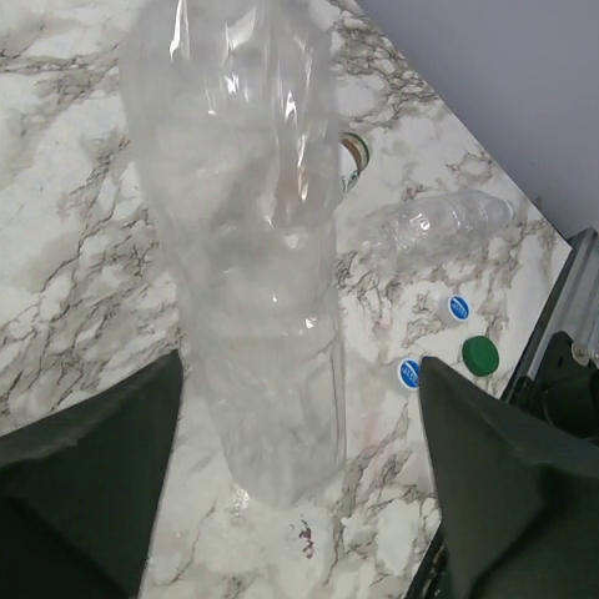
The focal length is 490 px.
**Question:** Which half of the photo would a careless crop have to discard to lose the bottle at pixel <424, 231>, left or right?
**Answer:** right

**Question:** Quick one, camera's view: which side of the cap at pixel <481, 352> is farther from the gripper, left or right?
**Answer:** right

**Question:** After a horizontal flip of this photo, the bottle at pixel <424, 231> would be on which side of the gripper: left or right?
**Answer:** left

